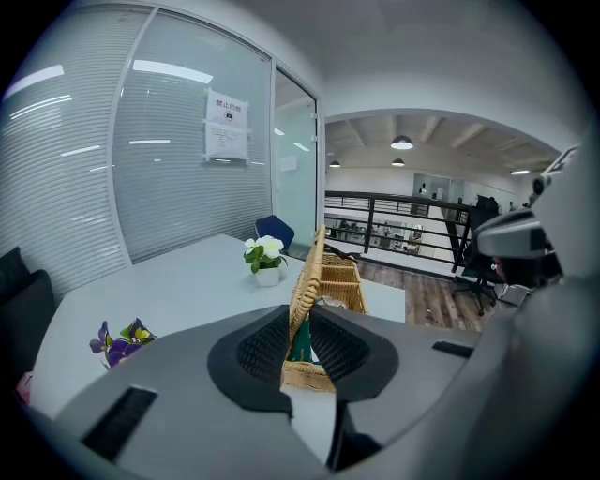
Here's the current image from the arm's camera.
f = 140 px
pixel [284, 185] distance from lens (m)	2.235
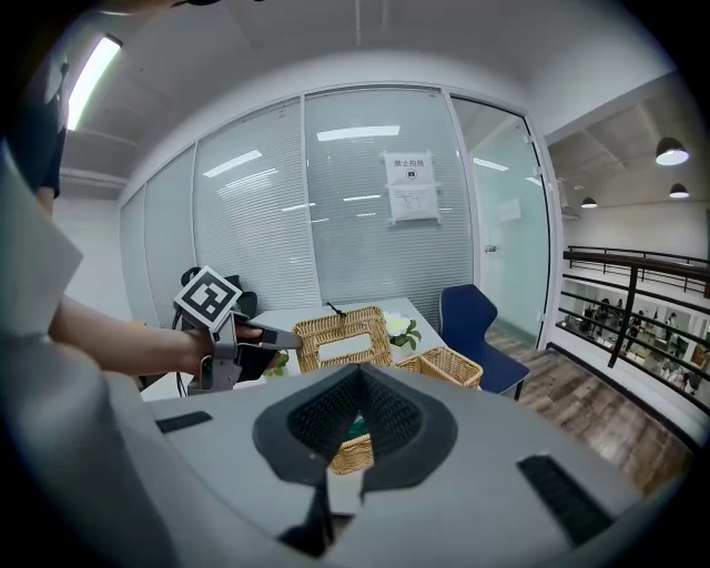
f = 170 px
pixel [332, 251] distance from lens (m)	1.073
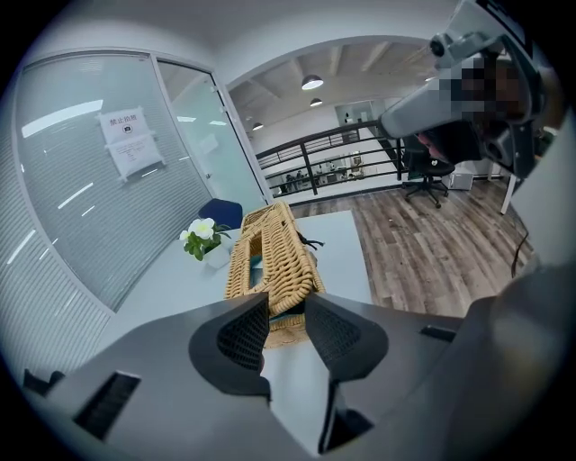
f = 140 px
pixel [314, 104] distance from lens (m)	3.759
